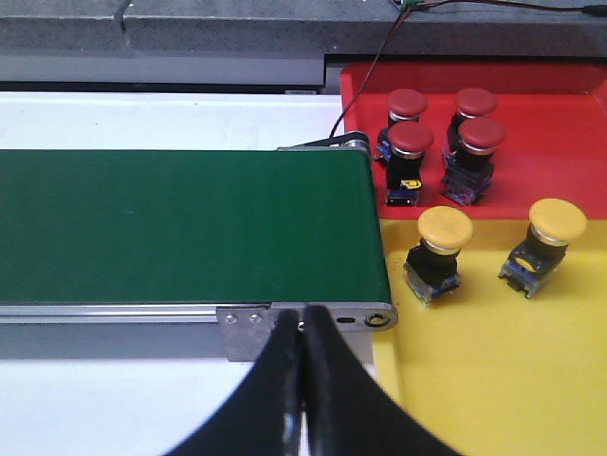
farthest of the spot at pixel (174,190) and the spot at pixel (78,39): spot at pixel (78,39)
sensor-to-spot at pixel (445,174) distance (m): 0.436
distance to the spot at pixel (181,62) minus distance to the spot at pixel (339,199) (m): 0.201
which farther the spot at pixel (401,135) vs the spot at pixel (381,48): spot at pixel (381,48)
the spot at pixel (401,135) to the spot at pixel (174,190) straight line (m): 0.192
distance from the spot at pixel (78,39) to the spot at pixel (339,199) (m): 0.366
